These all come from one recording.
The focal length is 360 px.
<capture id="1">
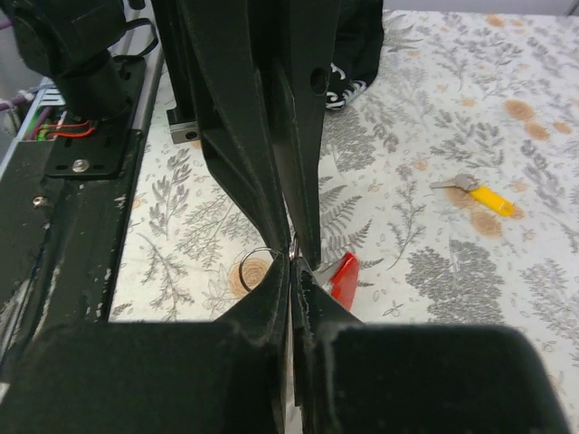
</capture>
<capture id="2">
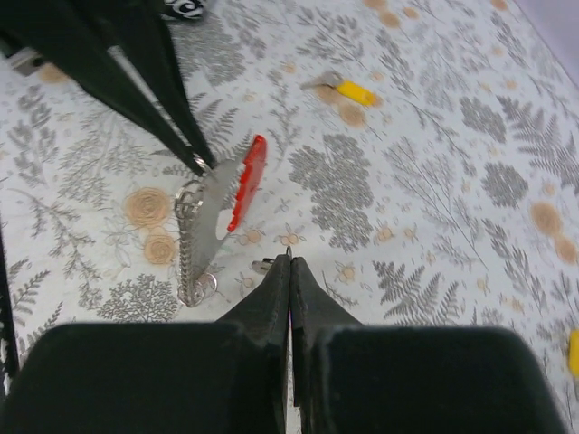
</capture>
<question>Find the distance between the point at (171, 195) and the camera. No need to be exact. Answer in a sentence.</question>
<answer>The point at (171, 195) sits 13 inches from the camera.</answer>
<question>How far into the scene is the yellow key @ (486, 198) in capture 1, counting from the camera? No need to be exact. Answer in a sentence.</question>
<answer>Measured from the camera, the yellow key @ (486, 198) in capture 1 is 14 inches away.</answer>
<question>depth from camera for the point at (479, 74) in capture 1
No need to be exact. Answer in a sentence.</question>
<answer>The point at (479, 74) in capture 1 has a depth from the camera of 19 inches.</answer>
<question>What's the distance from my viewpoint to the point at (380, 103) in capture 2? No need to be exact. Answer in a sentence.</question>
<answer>The distance from the camera to the point at (380, 103) in capture 2 is 16 inches.</answer>
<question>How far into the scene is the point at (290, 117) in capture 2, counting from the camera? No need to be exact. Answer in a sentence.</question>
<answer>The scene depth at the point at (290, 117) in capture 2 is 15 inches.</answer>
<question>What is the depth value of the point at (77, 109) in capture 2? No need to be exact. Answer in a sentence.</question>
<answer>The picture puts the point at (77, 109) in capture 2 at a depth of 13 inches.</answer>
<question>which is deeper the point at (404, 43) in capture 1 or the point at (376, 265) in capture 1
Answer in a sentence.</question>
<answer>Of the two, the point at (404, 43) in capture 1 and the point at (376, 265) in capture 1, the farther is the point at (404, 43) in capture 1.</answer>
